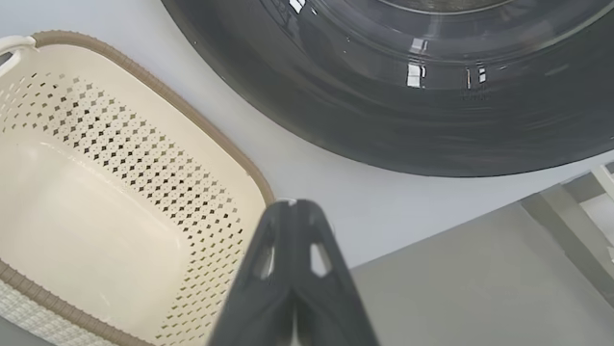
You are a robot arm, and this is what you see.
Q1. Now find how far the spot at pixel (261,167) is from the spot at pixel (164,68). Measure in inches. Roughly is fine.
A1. approx. 6 inches

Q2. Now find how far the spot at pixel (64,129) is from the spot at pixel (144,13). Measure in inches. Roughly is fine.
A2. approx. 6 inches

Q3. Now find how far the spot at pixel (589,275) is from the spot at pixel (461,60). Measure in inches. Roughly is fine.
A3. approx. 57 inches

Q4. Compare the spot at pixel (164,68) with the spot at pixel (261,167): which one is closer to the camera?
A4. the spot at pixel (164,68)

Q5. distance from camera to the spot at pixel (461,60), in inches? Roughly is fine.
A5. approx. 15 inches

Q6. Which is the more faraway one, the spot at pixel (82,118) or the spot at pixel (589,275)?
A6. the spot at pixel (589,275)

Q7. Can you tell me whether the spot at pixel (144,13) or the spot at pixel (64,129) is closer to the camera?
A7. the spot at pixel (144,13)

